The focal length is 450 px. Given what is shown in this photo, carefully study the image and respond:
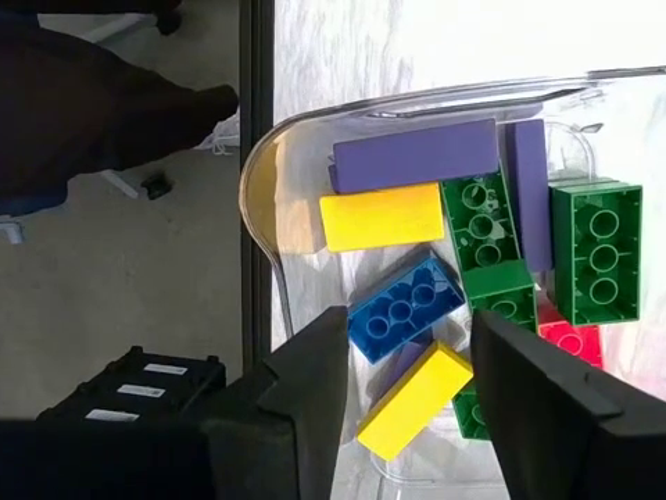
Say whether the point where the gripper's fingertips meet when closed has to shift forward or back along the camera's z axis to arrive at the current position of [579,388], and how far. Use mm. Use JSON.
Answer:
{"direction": "back", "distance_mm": 46}

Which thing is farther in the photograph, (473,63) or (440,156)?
(473,63)

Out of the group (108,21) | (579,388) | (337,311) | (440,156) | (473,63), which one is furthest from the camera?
(108,21)

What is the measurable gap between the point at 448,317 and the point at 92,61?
565mm

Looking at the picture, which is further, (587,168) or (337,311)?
(587,168)

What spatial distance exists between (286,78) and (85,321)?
1238 mm

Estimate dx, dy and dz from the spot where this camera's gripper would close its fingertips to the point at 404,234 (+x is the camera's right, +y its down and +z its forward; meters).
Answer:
(0.018, -0.026, 0.120)

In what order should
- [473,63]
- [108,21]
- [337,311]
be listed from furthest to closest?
[108,21] → [473,63] → [337,311]

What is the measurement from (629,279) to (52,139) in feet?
1.98

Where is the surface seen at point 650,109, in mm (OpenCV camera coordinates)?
(167, -74, 222)

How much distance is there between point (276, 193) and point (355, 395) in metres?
0.14

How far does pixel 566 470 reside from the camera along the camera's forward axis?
0.213 ft

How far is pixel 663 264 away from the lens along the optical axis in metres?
0.24

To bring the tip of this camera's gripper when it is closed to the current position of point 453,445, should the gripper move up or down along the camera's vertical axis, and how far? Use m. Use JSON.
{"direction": "down", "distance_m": 0.112}

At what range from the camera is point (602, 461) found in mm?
56

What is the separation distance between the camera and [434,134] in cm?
21.0

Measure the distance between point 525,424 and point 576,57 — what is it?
0.712 feet

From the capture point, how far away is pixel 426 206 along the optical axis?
0.22 meters

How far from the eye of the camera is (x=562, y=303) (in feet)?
0.71

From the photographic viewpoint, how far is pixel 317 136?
10.29 inches

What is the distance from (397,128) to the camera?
0.819 ft

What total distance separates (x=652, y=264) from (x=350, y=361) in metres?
0.19

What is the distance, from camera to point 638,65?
218 mm

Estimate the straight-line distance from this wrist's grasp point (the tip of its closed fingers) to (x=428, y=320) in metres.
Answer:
0.15

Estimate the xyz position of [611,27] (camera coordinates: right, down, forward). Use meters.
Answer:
(0.142, -0.114, 0.216)

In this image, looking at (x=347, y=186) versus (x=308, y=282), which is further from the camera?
(x=308, y=282)

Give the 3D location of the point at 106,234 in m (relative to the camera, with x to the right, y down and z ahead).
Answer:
(-0.572, -0.041, 1.183)
